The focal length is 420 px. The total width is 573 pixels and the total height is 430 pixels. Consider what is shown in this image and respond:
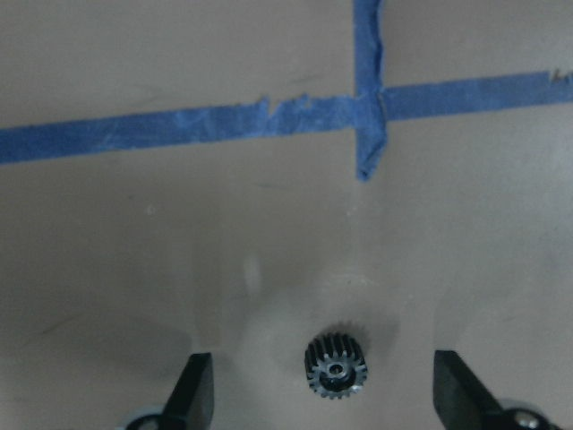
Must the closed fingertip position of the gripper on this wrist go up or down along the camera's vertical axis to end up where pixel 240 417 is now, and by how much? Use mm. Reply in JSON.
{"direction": "down", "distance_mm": 21}

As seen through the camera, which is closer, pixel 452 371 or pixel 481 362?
pixel 452 371

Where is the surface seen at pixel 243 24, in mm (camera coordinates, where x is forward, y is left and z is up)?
(110, 12, 51)

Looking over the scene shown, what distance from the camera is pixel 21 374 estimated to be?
146 mm

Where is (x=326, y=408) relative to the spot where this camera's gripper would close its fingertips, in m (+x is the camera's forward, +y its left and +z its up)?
(0.004, -0.002, -0.018)

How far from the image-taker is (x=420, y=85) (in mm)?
120

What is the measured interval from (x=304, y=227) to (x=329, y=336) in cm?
4.4

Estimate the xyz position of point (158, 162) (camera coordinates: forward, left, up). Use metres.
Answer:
(0.122, 0.038, 0.016)

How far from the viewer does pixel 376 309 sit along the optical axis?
0.486 feet

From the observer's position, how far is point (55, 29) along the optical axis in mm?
107

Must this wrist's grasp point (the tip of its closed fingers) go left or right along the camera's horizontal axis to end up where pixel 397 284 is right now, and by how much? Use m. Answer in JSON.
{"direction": "right", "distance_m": 0.025}

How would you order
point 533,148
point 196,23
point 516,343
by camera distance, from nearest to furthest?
1. point 196,23
2. point 533,148
3. point 516,343

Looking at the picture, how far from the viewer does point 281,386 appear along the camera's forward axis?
0.158 metres

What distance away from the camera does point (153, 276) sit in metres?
0.136

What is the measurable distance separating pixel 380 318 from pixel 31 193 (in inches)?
4.75

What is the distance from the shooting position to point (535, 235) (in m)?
0.142

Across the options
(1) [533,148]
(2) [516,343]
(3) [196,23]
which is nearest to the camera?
(3) [196,23]

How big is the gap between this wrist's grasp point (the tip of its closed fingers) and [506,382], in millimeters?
76

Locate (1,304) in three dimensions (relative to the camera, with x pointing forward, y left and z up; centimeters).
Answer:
(13.5, 9.4, -2.8)

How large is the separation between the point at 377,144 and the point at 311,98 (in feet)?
0.081

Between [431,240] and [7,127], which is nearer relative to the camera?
[7,127]

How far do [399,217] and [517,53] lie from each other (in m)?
0.058

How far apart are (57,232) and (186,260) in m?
0.040

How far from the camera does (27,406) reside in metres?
0.151

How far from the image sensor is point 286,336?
149mm

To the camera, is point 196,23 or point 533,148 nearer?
point 196,23

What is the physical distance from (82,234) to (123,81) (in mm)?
48
